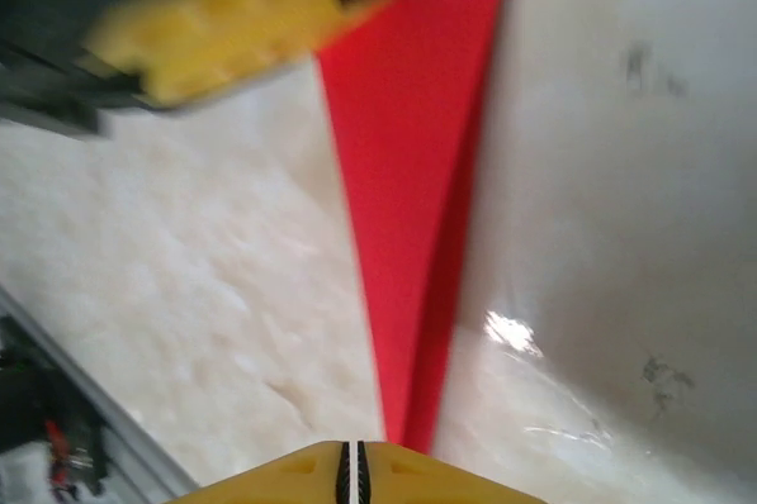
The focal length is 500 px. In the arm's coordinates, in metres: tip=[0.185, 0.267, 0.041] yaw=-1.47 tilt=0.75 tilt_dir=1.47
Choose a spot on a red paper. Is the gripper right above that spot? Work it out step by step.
Red paper: pixel (403, 77)
Where the gripper would land: (466, 380)
Offset right in the picture ≈ -0.021 m
Offset up in the picture ≈ 0.070 m
Picture right, in the arm's axes = (cos(yaw), sin(yaw)) = (cos(-1.47), sin(-1.47)) = (0.101, -0.995)
Picture up, in the arm's axes = (-sin(yaw), cos(yaw)) = (0.995, 0.101)
Move = offset right × picture right + offset up × picture up = -0.021 × (0.101, -0.995) + 0.070 × (0.995, 0.101) = (0.068, 0.028) m
Target = tip + move = (0.185, 0.267) + (0.068, 0.028) = (0.253, 0.295) m
Length of the move = √(0.068² + 0.028²) = 0.074 m
Lined up (within 0.02 m)? 0.074 ≥ 0.02, so no
